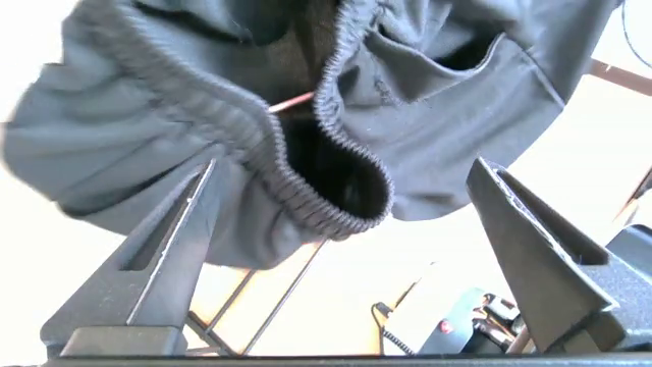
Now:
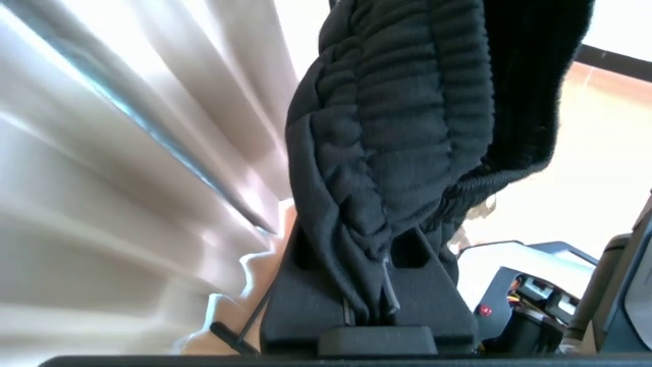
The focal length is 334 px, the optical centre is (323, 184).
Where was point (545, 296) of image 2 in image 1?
[511, 316]
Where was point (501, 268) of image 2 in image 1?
[472, 289]
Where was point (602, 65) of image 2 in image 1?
[605, 77]
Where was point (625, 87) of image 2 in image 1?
[625, 102]
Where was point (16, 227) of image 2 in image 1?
out of view
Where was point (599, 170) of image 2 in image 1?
[587, 188]
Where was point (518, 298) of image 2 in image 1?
[485, 315]
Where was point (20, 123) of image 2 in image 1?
out of view
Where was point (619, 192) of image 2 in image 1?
[606, 212]
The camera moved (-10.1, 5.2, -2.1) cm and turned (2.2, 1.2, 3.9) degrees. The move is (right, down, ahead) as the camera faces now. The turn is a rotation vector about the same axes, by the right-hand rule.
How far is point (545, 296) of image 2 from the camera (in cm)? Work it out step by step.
In image 1: (511, 316)
Lens distortion: small
Without the rotation = (511, 316) rotated by (-2.2, -1.2, -3.9) degrees = (514, 316)
Disparity in x = 514 - 545 = -31 px
Pixels from centre = 514 - 323 = 191 px
Depth = (focal length * move right - pixels from centre * move ahead) / disparity = (334 * (-10.1) - 191 * (-2.1)) / (-31) = (-3373.4 - (-401.1)) / (-31) = -2972.3 / (-31) = 95.9 cm
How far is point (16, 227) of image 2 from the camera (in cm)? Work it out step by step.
In image 1: out of view, so can't triangulate
Estimated depth ≈ 53.5 cm
